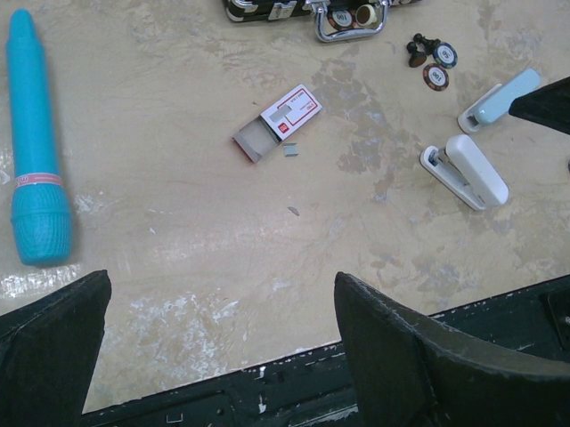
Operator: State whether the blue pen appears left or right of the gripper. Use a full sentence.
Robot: To center on the blue pen, the arm must translate left.
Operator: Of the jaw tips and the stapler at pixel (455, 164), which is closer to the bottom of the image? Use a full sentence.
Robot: The jaw tips are closer to the bottom edge than the stapler at pixel (455, 164).
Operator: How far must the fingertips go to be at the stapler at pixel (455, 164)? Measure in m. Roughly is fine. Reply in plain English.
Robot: Distance from the fingertips to the stapler at pixel (455, 164): 0.39 m.
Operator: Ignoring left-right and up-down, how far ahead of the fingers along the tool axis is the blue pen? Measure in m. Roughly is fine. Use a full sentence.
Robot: Along the tool axis, the blue pen sits beyond the tool tip by 0.12 m.
